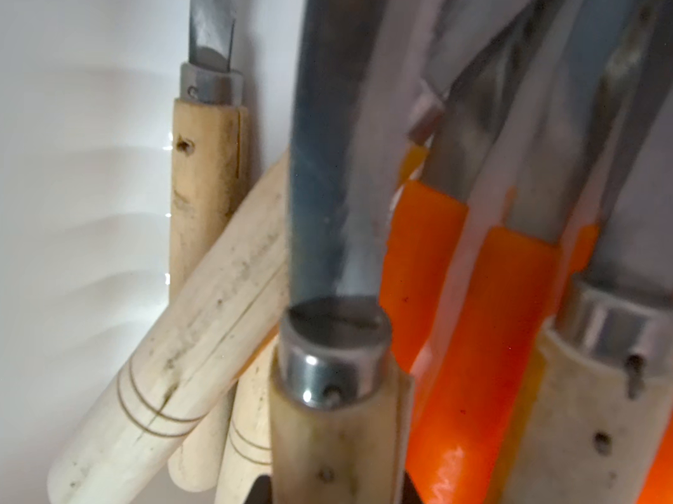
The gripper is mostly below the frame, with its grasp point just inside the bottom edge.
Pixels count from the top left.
The grey-bladed small sickle at pixel (216, 30): still ahead of the fingertips after they advance 0.03 m in the direction they face? Format: JSON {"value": true}
What's the sideways correction so the jaws line up with the grey-bladed small sickle at pixel (216, 30), in meters? Format: JSON Positive means right. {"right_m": -0.032}
In the wrist cam view, is the grey-bladed small sickle at pixel (216, 30) up or down from where the gripper points, and by how much, in meters? Format: JSON Use signs: + is down. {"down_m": -0.087}
